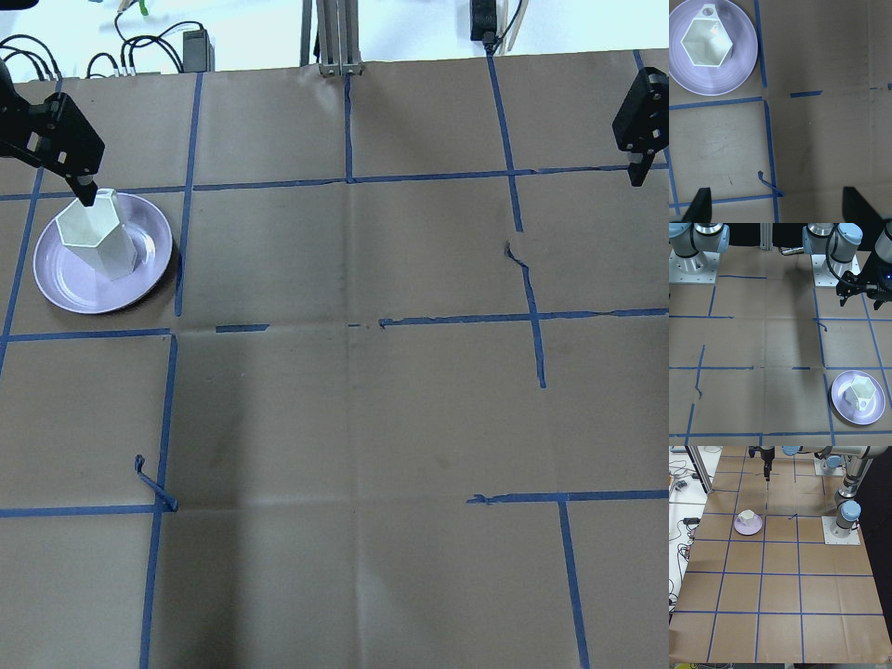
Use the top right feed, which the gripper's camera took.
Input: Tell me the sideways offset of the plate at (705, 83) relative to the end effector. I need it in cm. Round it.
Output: 14 left
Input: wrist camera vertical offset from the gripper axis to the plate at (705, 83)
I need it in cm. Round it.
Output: 9 up
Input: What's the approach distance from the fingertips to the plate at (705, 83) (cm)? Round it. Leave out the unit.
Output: 32
